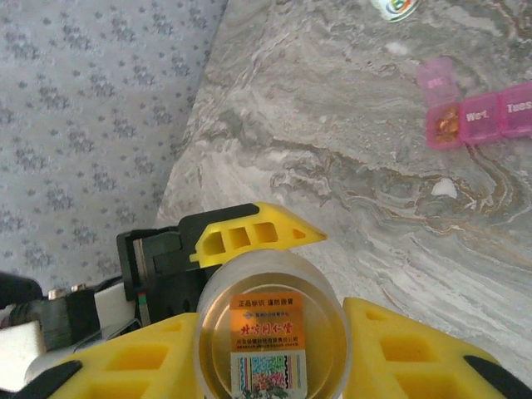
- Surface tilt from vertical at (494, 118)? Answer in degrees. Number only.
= 89
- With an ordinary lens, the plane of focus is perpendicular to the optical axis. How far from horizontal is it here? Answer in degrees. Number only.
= 47
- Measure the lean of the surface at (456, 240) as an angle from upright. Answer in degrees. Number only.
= 90
